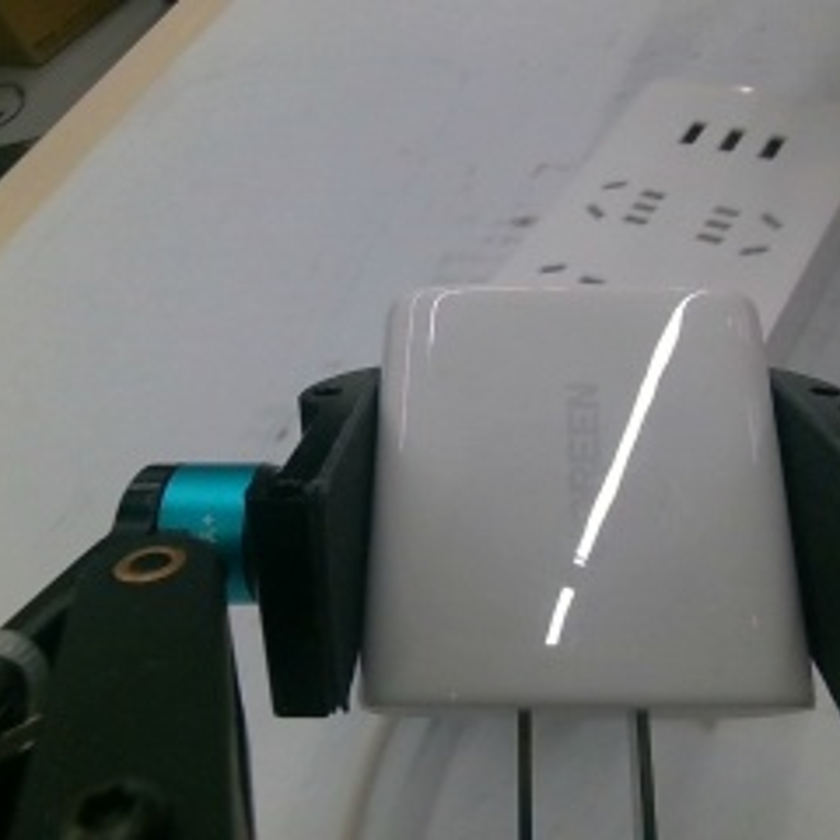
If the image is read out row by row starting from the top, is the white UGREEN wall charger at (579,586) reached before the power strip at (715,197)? no
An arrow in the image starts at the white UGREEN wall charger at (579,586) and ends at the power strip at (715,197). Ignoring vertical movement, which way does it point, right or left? right
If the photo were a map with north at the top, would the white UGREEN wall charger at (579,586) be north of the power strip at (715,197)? no
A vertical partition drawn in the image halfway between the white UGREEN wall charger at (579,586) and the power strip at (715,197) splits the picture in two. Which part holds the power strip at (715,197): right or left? right
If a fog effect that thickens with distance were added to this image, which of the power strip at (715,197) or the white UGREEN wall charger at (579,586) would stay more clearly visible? the white UGREEN wall charger
